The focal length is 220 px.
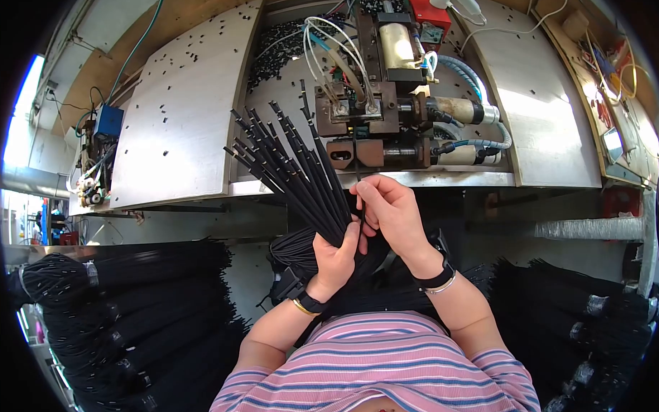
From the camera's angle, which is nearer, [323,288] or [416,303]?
[323,288]

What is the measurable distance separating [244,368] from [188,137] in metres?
0.438

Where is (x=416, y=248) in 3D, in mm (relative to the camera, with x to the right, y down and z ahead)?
(110, 53, 258)

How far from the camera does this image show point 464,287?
27.3 cm

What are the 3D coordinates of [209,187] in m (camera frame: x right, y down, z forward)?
(-0.214, -0.034, 0.350)

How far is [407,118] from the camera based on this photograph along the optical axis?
28.8cm

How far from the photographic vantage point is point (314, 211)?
0.828ft

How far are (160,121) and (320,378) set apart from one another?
0.618 m

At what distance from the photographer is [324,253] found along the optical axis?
305 millimetres

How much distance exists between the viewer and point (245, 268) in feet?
3.536

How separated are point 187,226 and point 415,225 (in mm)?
1470

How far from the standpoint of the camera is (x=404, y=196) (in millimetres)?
265

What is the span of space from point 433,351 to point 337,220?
0.682 ft

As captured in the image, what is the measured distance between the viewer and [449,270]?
269 millimetres

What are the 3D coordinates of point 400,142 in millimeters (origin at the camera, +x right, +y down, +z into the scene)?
(108, -98, 315)

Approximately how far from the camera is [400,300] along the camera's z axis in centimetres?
43.7

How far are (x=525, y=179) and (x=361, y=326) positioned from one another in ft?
1.273

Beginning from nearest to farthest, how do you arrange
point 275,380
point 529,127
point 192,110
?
point 275,380 → point 529,127 → point 192,110

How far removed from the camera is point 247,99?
477 millimetres

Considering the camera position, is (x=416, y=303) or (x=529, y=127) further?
(x=416, y=303)

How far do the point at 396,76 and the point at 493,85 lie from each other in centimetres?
24.1

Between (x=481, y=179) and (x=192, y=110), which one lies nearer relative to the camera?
(x=481, y=179)

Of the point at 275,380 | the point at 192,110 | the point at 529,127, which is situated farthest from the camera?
the point at 192,110
